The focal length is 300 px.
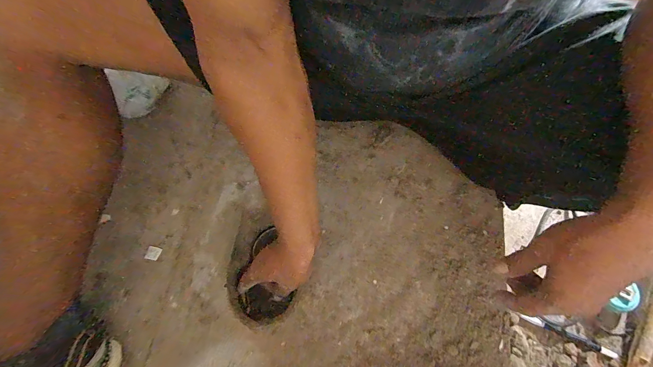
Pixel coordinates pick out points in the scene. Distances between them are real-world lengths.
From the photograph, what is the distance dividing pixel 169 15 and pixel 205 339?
42.9 centimetres

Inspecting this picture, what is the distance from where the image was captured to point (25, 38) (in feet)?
1.024

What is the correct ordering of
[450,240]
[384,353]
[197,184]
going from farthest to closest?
[197,184], [450,240], [384,353]

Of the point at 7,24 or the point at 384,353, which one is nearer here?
the point at 7,24

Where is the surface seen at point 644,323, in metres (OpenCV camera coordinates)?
(0.498, 0.218, 0.464)

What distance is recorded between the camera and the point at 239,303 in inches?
17.81

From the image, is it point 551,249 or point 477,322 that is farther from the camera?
point 477,322

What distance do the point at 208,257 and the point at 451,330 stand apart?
1.225ft

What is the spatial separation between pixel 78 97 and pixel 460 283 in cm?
56.2

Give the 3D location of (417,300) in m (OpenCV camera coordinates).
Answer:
(0.133, 0.170, 0.437)

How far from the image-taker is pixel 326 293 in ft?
1.464

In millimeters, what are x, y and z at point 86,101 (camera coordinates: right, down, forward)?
(-298, -102, 378)

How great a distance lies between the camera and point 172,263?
469mm

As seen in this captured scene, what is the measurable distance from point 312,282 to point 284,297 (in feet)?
0.150

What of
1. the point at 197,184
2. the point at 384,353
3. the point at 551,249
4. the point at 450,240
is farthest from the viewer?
the point at 197,184

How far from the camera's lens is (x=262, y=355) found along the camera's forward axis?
426mm

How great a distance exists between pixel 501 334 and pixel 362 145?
0.342 metres

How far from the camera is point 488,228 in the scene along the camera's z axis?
462 mm

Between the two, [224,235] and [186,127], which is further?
[186,127]

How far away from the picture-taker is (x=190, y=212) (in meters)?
0.493

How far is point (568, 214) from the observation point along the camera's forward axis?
53.5 cm

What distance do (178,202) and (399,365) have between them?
1.375 ft

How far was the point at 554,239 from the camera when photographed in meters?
0.293
